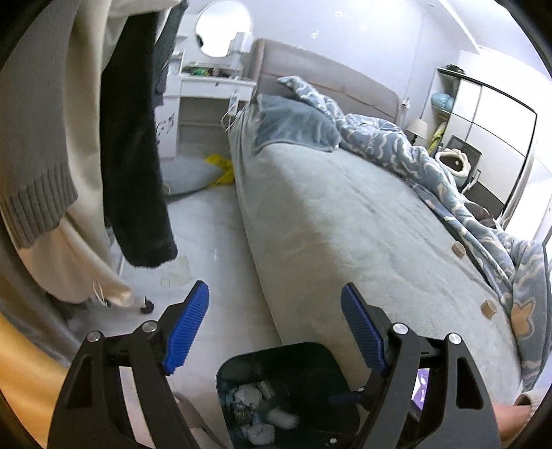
From the lens, the point at (372, 315) is about 8cm away.
Out of the grey bed @ (362, 221) and the blue patterned duvet @ (396, 145), closest to the camera is the grey bed.
In this image, the depth of the point at (123, 117) is roughly 22cm.
In the comparison between the point at (178, 102) and the point at (400, 172), the closer to the camera is the point at (400, 172).
The distance separating the blue patterned duvet @ (396, 145) and the grey bed @ (362, 221) is roughly 69cm.
From where the picture was taken, the point at (142, 247) is about 36cm away.
Comparing the point at (252, 359) with the point at (333, 107), the object at greater depth is the point at (333, 107).
